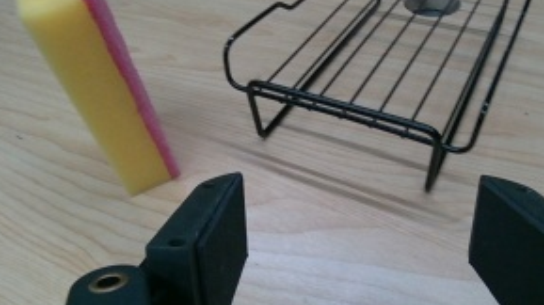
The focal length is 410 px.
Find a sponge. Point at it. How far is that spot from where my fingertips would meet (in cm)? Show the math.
Where the fingertips would meet: at (357, 213), depth ~ 11.2 cm
Sponge: at (87, 78), depth ~ 17.9 cm
Ahead = object depth - fingertip depth = 17.9 - 11.2 = 6.7 cm
Right of the fingertips ~ -11.3 cm
Down from the fingertips ~ -5.6 cm
Straight-line distance = sqrt(ahead**2 + right**2 + down**2) = sqrt(6.7**2 + (-11.3)**2 + (-5.6)**2) = 14.3 cm
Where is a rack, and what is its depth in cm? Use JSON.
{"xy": [388, 61], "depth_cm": 30.8}
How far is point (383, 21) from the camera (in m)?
0.35
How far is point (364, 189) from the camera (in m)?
0.23
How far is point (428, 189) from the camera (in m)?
0.22
